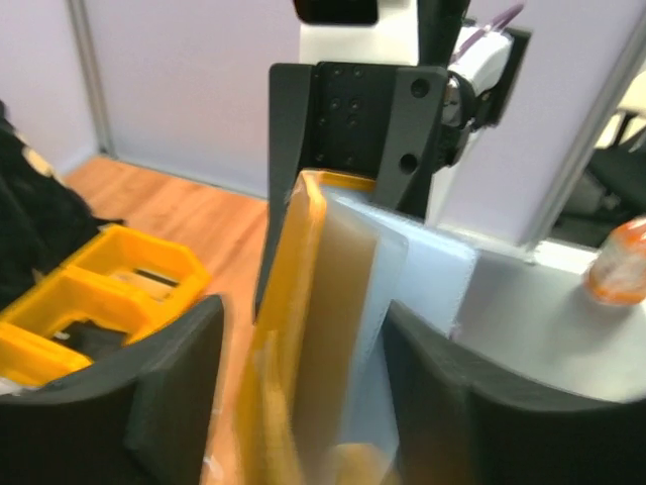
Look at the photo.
- Depth of point (64, 24) from the viewer, in centimeters? Return JSON.
- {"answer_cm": 87.0}
- Find the distance between point (26, 192) and the camera. [centimeters] Return JSON.
- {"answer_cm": 61.8}
- How far is point (228, 104) from where the picture was taken, in centimeters? Return JSON.
- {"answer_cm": 93.2}
- Any idea how far point (179, 411) is from point (26, 192), in centimeters? Return JSON.
- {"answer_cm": 67.1}
- Which object, point (571, 260) or point (371, 234), has more distance to the camera? Return JSON.
- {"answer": "point (571, 260)"}
- What distance is point (418, 121) from the camera at, in centimeters? Return JSON.
- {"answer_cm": 18.9}
- What's the z-distance of point (179, 411) from the camera, in centimeters? Return JSON.
- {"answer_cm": 9.5}
